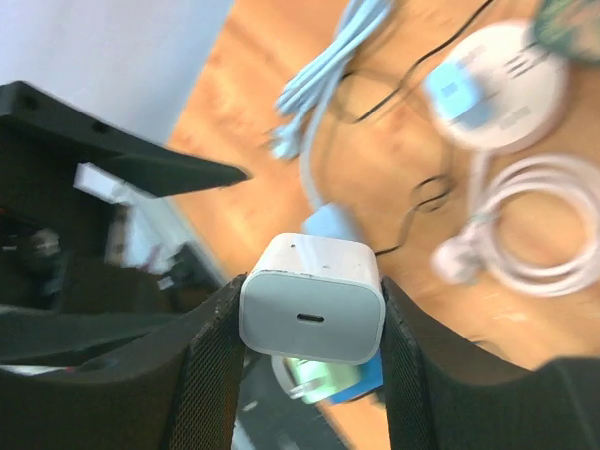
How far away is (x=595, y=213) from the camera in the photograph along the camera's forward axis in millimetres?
292

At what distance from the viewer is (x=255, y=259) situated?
1.730 ft

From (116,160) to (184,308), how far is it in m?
0.294

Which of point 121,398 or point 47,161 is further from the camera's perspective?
point 47,161

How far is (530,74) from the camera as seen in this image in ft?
1.013

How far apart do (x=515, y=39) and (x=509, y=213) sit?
13.6 cm

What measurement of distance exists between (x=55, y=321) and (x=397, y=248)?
0.290m

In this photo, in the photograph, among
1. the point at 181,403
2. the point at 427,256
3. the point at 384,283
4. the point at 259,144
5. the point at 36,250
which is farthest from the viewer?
the point at 259,144

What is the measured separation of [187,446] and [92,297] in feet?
0.582

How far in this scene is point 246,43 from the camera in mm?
562

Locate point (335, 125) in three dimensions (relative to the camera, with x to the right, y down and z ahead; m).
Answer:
(0.040, -0.107, 0.461)

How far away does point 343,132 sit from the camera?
1.487 feet

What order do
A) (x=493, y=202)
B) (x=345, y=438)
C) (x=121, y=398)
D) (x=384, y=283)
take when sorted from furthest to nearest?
(x=345, y=438)
(x=493, y=202)
(x=384, y=283)
(x=121, y=398)

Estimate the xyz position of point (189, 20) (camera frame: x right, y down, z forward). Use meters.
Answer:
(-0.158, -0.295, 0.629)

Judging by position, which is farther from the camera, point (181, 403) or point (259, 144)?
point (259, 144)

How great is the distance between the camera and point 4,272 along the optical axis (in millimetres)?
211

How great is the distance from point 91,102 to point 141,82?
0.249ft

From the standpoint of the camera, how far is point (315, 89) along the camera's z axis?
17.82 inches

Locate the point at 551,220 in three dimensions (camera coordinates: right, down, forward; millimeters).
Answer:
(196, -4, 318)

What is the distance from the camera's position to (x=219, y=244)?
1.882 ft

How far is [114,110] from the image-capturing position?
2.154ft

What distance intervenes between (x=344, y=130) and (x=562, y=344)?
0.283 meters

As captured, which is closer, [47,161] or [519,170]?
[47,161]
